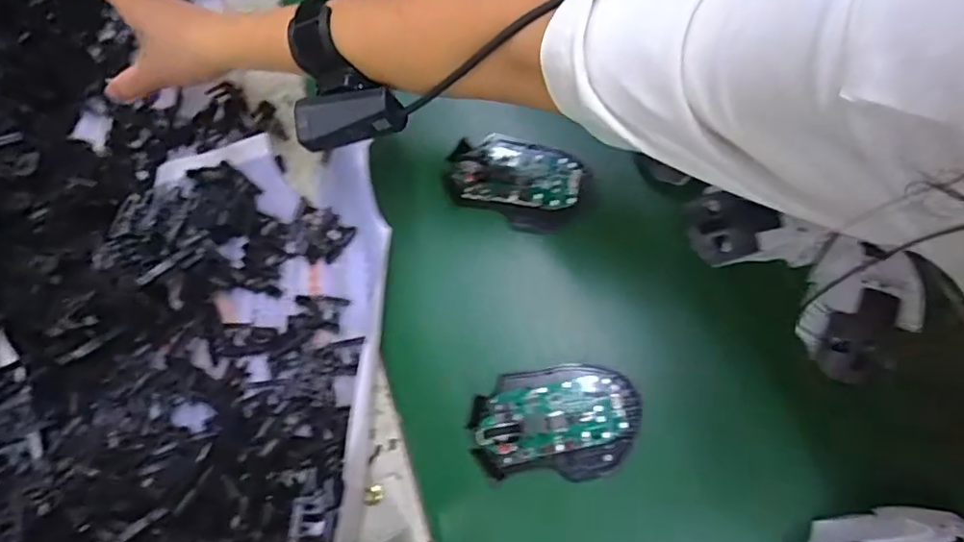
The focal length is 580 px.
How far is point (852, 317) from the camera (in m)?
0.391
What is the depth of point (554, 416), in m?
0.379
